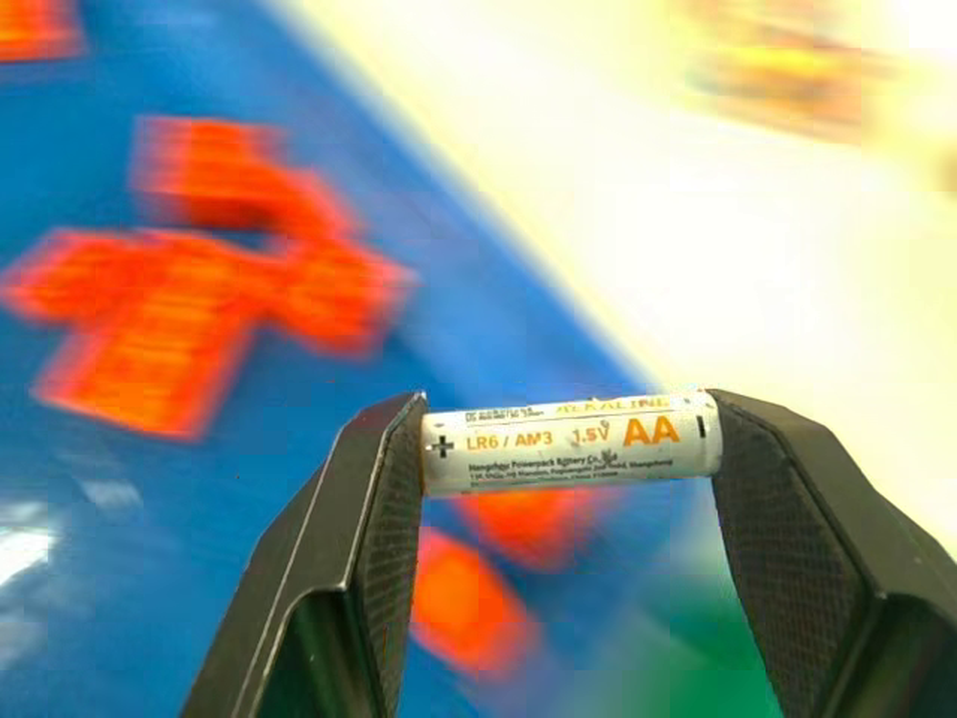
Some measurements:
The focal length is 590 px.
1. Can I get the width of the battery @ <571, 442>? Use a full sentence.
The battery @ <571, 442> is approximately 13 mm in width.
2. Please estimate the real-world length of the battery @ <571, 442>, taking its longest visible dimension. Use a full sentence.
In the real world, the longest dimension of the battery @ <571, 442> is about 46 mm.
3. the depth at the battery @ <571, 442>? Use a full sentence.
The z-distance from the camera to the battery @ <571, 442> is 92 mm.
